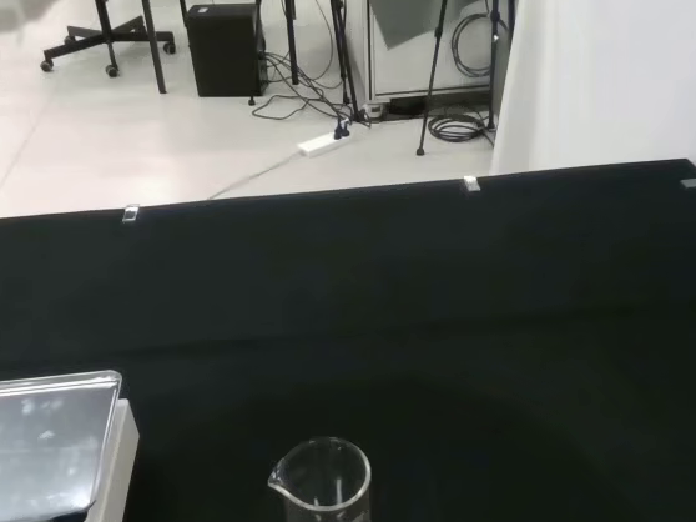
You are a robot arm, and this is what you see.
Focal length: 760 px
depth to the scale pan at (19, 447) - 626 mm
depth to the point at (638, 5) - 1246 mm
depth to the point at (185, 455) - 704 mm
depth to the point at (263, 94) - 3195 mm
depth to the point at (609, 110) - 1383 mm
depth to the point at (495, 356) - 802 mm
